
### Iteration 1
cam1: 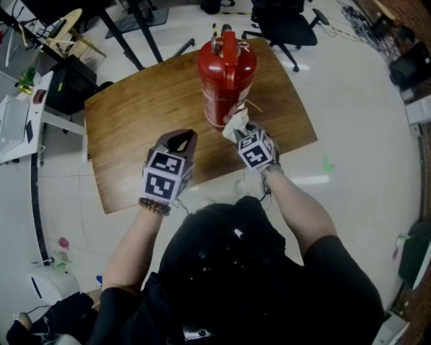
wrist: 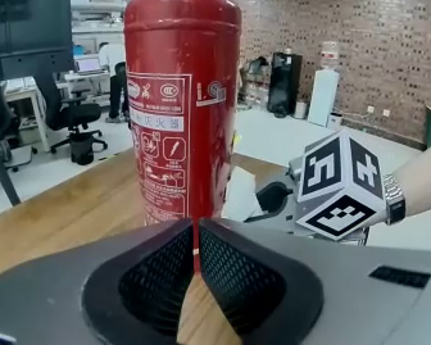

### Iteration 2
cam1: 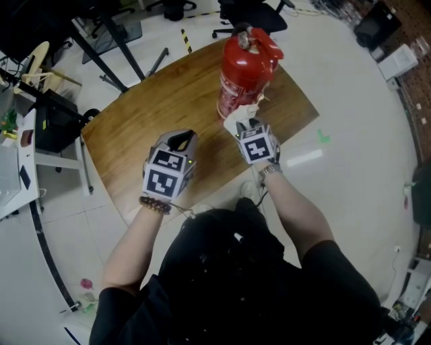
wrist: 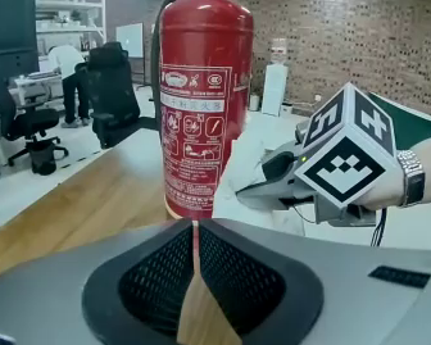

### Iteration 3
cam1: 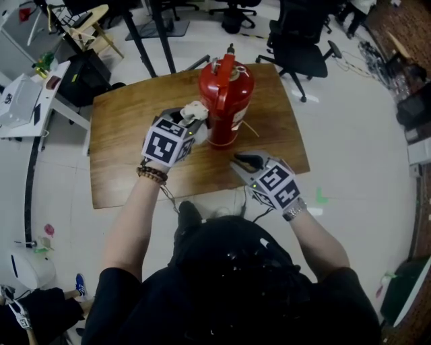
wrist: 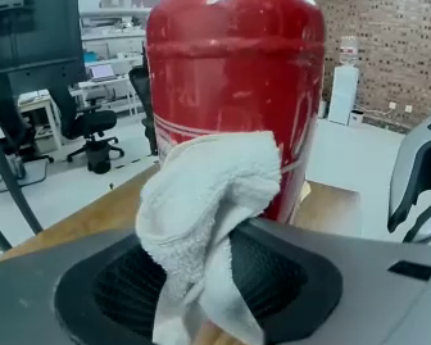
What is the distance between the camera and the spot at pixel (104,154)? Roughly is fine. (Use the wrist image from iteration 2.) 0.6 metres
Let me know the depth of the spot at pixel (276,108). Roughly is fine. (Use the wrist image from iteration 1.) 3.2 metres
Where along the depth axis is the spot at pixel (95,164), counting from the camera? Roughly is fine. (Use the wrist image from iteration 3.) 1.7 metres
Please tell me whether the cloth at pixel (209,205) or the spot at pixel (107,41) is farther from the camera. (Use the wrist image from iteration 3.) The spot at pixel (107,41)
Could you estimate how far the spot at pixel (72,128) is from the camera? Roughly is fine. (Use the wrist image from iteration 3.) 1.6 metres
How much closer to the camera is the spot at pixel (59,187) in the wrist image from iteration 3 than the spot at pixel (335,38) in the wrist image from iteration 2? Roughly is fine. 0.9 metres
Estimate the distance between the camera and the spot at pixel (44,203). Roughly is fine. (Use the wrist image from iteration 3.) 1.3 metres
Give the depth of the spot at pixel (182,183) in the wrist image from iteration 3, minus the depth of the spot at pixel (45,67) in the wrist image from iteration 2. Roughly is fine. -1.7 metres
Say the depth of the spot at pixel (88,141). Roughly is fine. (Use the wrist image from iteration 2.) 2.0 metres
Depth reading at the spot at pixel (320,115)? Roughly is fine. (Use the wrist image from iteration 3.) 2.9 metres
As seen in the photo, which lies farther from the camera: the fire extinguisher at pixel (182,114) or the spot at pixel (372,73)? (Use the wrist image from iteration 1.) The spot at pixel (372,73)
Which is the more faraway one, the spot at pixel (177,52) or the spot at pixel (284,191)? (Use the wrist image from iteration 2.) The spot at pixel (284,191)
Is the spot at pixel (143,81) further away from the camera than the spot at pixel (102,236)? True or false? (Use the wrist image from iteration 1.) False
